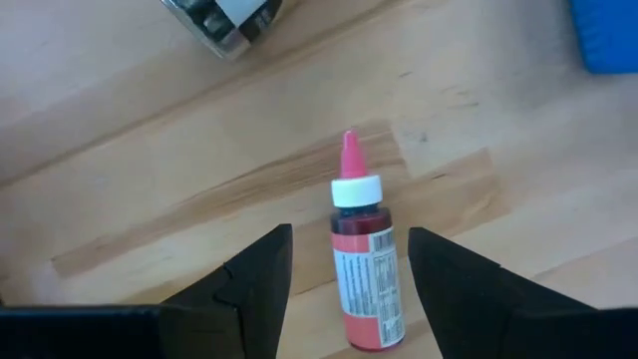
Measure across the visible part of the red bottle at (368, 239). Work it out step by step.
Physical size ≈ 3.4 cm
Opposite edges: (332, 244), (393, 236)
Size in pixels = √((393 - 332)² + (244 - 236)²) = 62 px
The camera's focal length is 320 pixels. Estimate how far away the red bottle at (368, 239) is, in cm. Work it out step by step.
Distance = focal length × physical size / size in pixels = 320 × 3.4 / 62 = 17.5 cm
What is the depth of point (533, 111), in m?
0.19
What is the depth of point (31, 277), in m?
0.21
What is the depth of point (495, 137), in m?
0.19
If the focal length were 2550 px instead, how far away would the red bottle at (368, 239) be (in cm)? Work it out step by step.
Distance = focal length × physical size / size in pixels = 2550 × 3.4 / 62 = 139.8 cm
